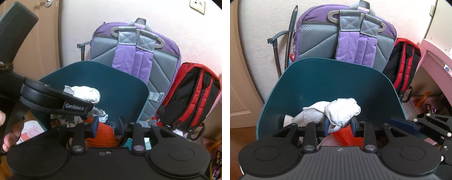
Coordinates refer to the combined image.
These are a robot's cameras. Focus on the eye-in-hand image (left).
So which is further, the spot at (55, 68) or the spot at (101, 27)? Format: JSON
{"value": "spot at (55, 68)"}
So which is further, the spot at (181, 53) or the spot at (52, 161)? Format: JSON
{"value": "spot at (181, 53)"}
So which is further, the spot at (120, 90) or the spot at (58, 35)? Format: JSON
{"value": "spot at (58, 35)"}
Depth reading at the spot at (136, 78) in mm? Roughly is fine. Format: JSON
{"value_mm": 258}
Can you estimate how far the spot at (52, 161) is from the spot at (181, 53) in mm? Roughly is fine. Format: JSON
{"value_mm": 536}
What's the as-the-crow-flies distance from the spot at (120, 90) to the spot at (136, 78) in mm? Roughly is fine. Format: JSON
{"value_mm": 66}
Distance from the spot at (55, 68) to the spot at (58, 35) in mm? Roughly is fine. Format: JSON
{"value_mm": 231}
